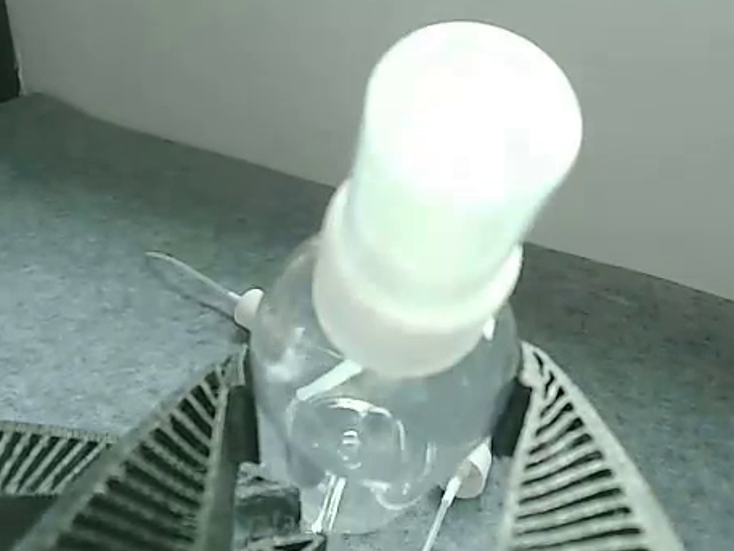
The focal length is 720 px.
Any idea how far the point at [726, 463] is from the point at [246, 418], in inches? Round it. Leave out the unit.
12

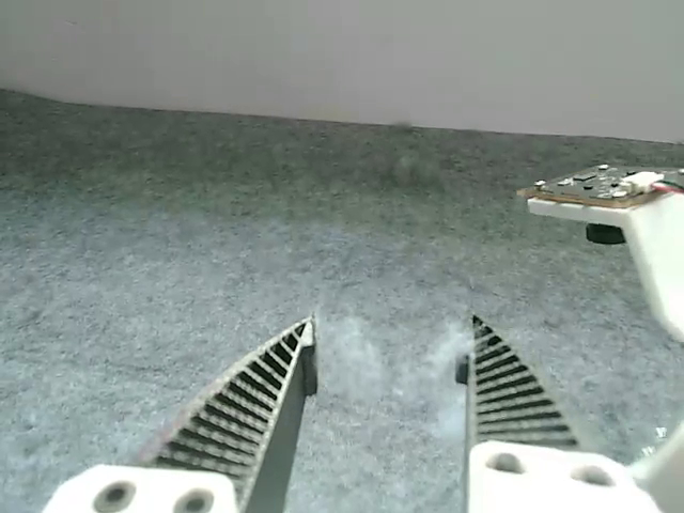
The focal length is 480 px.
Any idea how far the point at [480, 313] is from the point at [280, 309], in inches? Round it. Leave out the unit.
5

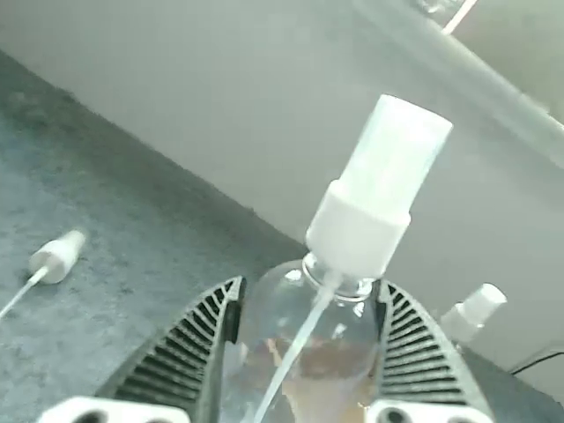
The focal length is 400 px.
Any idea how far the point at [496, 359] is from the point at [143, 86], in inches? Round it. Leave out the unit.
22

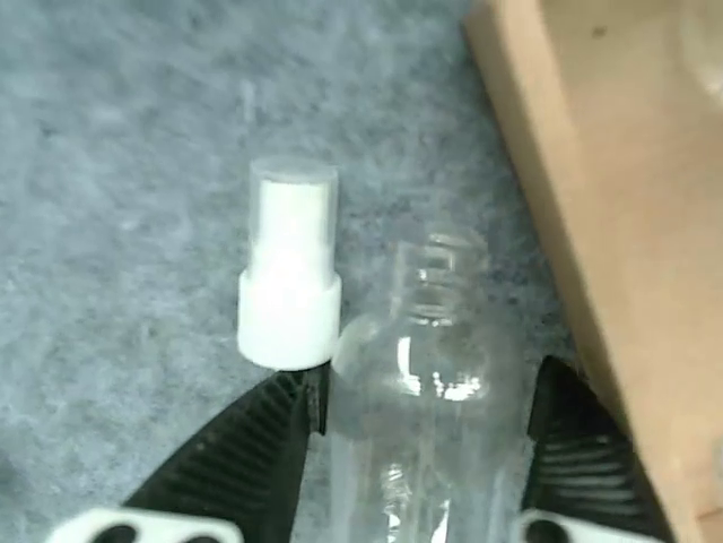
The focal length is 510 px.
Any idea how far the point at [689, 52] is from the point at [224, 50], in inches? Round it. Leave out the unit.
4

